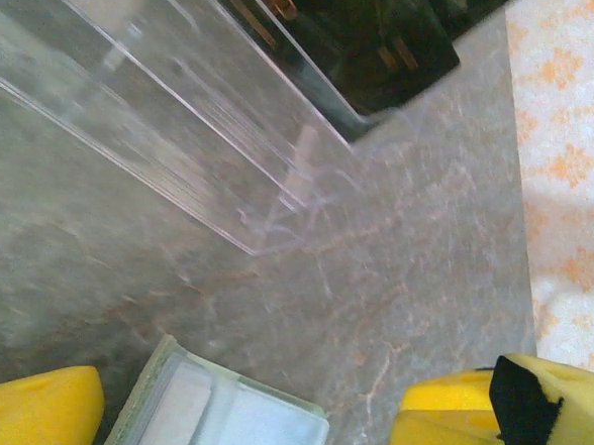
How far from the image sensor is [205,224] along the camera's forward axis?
0.176 metres

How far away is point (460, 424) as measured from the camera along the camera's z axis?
0.112 meters

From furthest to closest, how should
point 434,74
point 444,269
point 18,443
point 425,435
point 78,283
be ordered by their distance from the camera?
point 444,269 > point 434,74 > point 78,283 > point 425,435 > point 18,443

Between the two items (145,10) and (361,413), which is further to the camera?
(361,413)

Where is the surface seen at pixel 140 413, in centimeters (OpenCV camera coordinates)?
(-5.9, 7.2, 14.7)

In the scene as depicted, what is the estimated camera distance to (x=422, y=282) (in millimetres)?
304

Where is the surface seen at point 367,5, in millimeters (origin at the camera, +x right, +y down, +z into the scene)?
(25, -77, 141)

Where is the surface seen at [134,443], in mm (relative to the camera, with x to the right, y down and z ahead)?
(-61, 83, 145)

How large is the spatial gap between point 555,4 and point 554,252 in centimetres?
35.9

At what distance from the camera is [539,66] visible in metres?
0.590

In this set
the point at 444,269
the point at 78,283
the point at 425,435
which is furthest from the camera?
the point at 444,269

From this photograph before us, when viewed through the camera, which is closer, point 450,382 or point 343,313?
point 450,382

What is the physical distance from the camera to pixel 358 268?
250mm

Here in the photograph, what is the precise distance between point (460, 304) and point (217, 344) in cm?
24.6

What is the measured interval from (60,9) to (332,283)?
17.9 centimetres

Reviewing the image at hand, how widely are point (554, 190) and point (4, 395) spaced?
0.651 m

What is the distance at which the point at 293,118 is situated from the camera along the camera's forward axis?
0.223 metres

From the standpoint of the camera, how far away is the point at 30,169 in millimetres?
131

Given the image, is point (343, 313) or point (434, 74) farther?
point (343, 313)

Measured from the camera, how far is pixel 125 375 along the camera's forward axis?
0.145 m

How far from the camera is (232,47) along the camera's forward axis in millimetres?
198

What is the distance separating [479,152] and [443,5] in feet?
0.959

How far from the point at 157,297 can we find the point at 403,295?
7.23 inches
